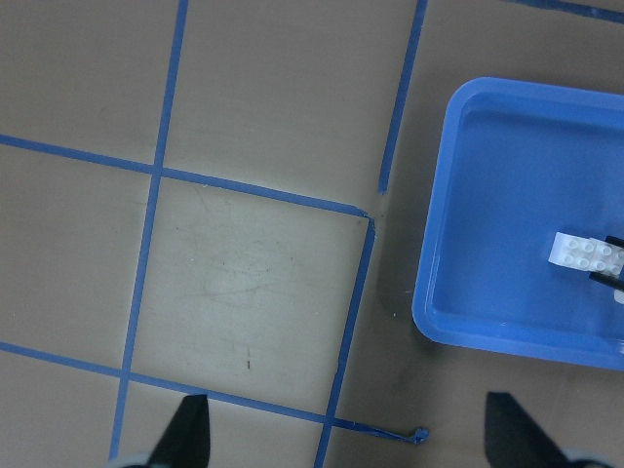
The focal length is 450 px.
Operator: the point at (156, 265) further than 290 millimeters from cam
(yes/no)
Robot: Yes.
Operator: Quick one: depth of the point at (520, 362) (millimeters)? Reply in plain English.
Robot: 489 millimeters from the camera.
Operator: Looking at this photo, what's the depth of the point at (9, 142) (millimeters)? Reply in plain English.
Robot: Its depth is about 496 millimeters.
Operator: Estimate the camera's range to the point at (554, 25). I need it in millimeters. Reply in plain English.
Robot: Depth: 447 millimeters.
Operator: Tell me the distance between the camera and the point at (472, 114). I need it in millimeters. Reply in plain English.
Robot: 460 millimeters.
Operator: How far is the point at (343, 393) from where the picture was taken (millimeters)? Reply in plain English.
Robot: I'd estimate 507 millimeters.
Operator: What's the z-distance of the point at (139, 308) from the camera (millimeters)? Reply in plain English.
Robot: The point at (139, 308) sits about 511 millimeters away.
